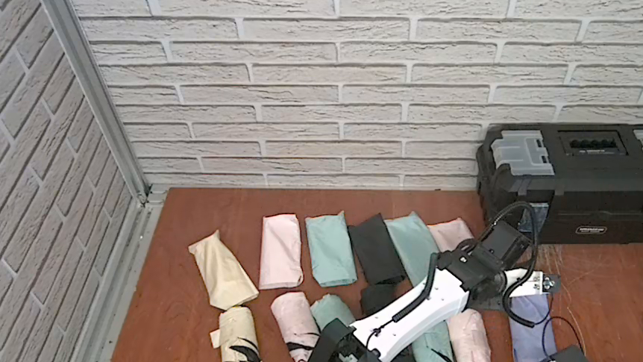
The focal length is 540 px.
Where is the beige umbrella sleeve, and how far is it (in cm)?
(226, 282), 104.0 cm
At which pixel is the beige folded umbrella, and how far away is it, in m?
(235, 338), 0.947 m
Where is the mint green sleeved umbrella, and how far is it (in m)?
(329, 245), 1.117 m
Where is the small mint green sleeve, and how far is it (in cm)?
(418, 246), 112.1 cm
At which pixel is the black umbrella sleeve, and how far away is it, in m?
(377, 256), 1.098 m
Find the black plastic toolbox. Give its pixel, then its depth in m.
(620, 183), 1.020 m
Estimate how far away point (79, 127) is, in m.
1.017
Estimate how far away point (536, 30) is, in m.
0.983
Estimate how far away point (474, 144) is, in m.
1.180
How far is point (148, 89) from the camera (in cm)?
107.2
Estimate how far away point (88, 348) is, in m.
1.029
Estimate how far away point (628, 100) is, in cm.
110.8
